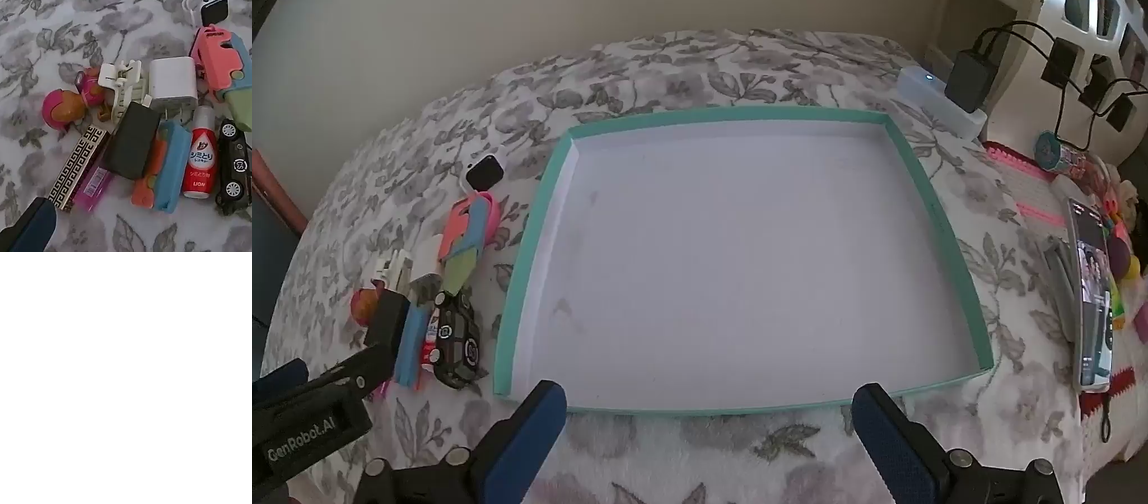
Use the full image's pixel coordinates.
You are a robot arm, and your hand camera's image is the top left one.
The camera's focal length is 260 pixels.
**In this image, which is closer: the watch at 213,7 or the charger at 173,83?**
That would be the charger.

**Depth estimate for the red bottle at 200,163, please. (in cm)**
Roughly 18.7 cm from the viewpoint.

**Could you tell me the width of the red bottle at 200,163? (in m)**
I'd estimate 0.020 m.

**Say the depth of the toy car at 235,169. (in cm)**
17.0 cm from the camera.

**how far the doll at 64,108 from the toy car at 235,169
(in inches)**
Around 5.8 in, point to point.

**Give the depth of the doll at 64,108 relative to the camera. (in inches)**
Depth: 8.2 in.

